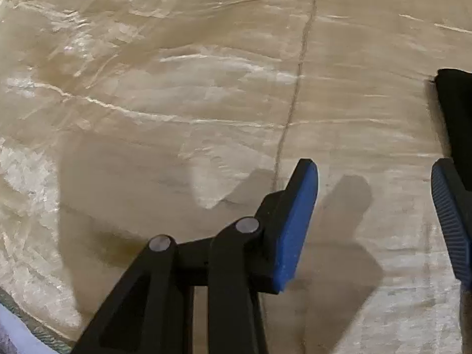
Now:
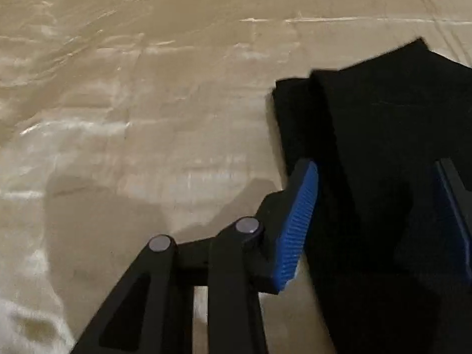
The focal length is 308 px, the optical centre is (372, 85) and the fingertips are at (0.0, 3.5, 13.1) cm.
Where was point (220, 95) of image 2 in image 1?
[391, 72]
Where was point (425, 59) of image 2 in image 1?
out of view
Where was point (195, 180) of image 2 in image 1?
[374, 135]
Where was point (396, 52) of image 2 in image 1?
out of view
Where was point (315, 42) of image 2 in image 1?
[461, 48]
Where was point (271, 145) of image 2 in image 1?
[437, 120]
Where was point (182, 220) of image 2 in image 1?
[359, 166]
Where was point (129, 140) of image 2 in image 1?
[302, 90]
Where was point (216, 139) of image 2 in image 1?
[391, 106]
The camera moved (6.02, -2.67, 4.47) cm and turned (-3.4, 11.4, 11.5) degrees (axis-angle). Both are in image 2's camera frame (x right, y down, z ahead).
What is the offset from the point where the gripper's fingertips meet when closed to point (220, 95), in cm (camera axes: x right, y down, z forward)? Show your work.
Same point in image 1: (391, 72)
Lens distortion: too large to triangulate
Depth by eye: about 17.3 cm
Right of the camera: about -9.4 cm
Down from the camera: about 0.7 cm
Offset = (right, down, depth) - fingertips = (-9.4, 0.7, 17.3) - (0.0, 3.5, 13.1) = (-9.4, -2.8, 4.2) cm
Between the fingers? no
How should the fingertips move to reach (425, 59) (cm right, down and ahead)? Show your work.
Same point in image 1: out of view, so can't triangulate
Depth by eye: about 22.9 cm
Right of the camera = (x - centre x) * depth / focal length = (425 - 372) * 22.9 / 308 = 3.9 cm
Down from the camera = (y - centre y) * depth / focal length = (59 - 85) * 22.9 / 308 = -1.9 cm
Offset = (right, down, depth) - fingertips = (3.9, -1.9, 22.9) - (0.0, 3.5, 13.1) = (3.9, -5.4, 9.8) cm
Between the fingers? no
